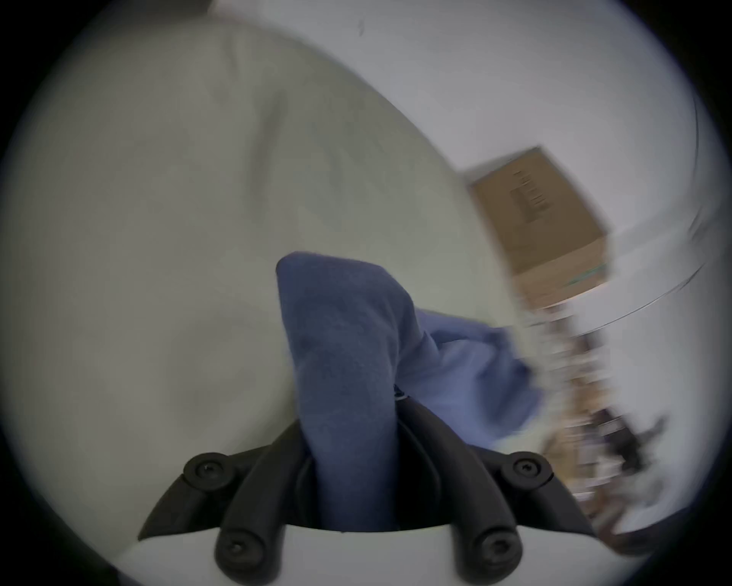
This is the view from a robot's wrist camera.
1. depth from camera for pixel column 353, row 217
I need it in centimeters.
23.6 centimetres
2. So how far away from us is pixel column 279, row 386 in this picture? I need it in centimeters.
12.6 centimetres
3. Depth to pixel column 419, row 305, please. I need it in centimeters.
25.9 centimetres
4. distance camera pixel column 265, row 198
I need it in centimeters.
16.4 centimetres
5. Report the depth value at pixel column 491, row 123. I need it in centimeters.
67.0 centimetres
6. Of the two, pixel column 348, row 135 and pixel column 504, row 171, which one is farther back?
pixel column 504, row 171
